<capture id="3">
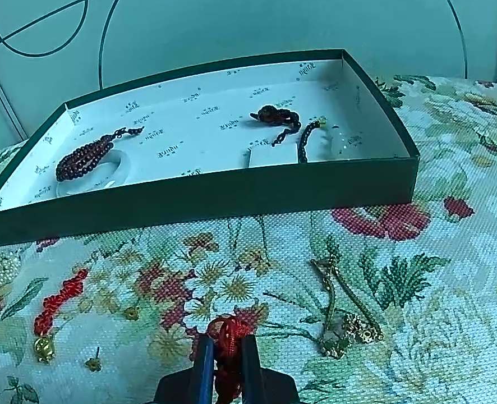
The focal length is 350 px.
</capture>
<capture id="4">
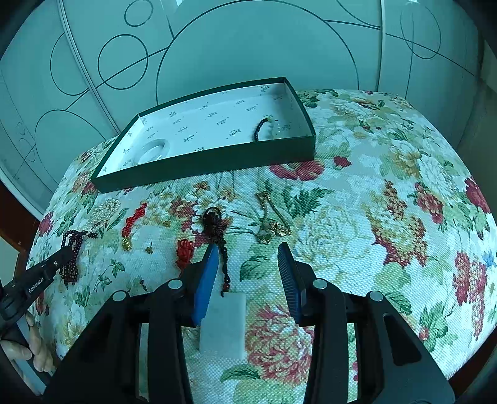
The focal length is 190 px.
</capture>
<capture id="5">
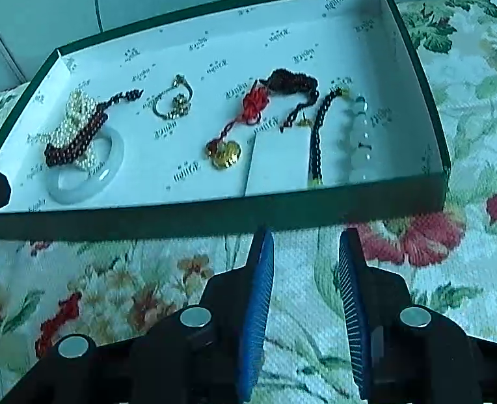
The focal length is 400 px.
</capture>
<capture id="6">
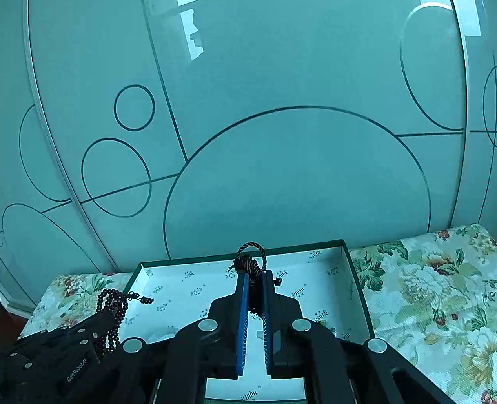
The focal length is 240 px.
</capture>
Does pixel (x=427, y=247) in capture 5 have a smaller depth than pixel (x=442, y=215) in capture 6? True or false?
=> True
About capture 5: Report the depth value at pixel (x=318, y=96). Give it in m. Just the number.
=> 0.259
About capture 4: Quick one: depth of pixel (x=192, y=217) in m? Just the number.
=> 0.193
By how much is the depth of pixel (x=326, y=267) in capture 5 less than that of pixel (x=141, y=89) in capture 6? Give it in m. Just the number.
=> 0.103
